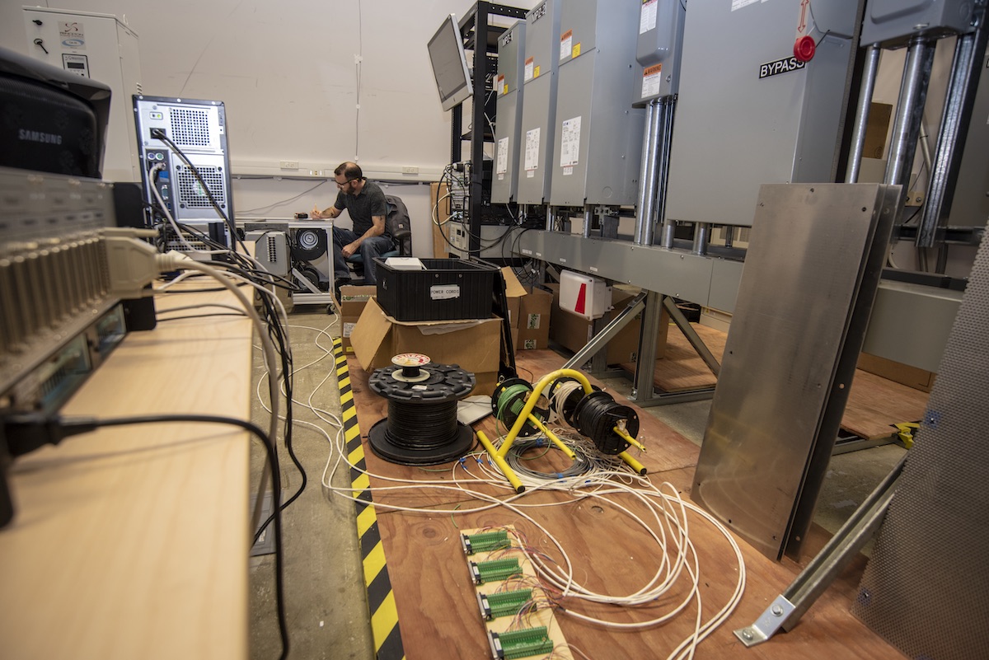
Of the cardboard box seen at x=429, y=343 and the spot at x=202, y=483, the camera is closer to the spot at x=202, y=483.
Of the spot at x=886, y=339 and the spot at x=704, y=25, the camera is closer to the spot at x=886, y=339.
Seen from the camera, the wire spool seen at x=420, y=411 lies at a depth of 1.75 m.
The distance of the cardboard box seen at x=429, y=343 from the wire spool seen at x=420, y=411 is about 0.45 m.
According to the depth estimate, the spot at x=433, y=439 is 1.80 m from the camera.
